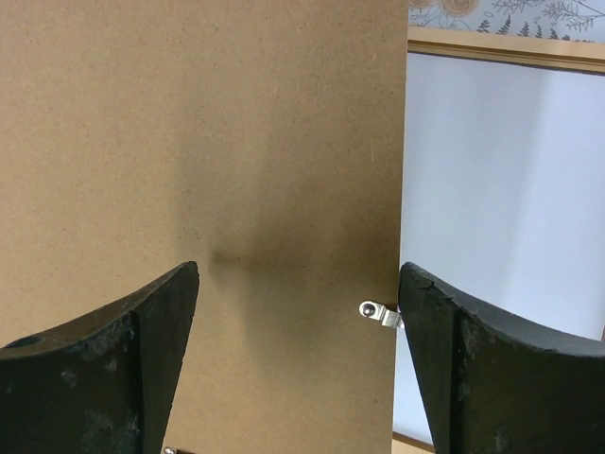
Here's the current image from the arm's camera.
> Which side would I find the small metal clip at [374, 311] on relative to my fingers, left or right? Answer in JSON.
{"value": "right"}
> Tell me the distance between the camera and the small metal clip at [374, 311]. In metres, please. Answer in JSON.
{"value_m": 0.145}
